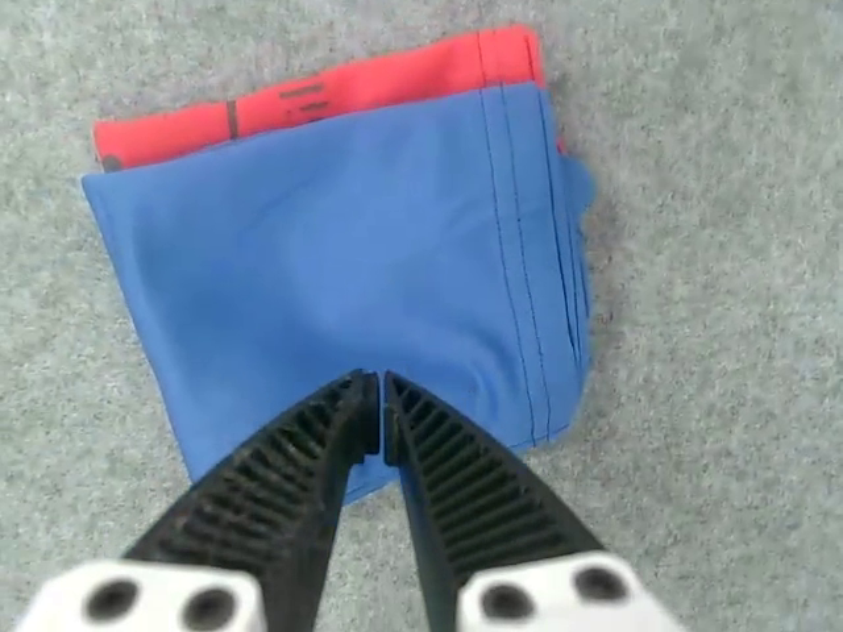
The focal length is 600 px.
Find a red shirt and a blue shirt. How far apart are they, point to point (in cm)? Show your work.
Red shirt: pixel (331, 86), depth ≈ 22.4 cm
Blue shirt: pixel (354, 263), depth ≈ 21.5 cm
Offset across the image ≈ 6.8 cm
Depth offset = 22.4 - 21.5 = 0.9 cm
Straight-line distance = √(offset across the image² + depth offset²) = √(6.8² + 0.9²) = 6.9 cm
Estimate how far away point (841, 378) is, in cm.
27.0
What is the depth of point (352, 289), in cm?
21.6
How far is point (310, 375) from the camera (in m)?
0.216
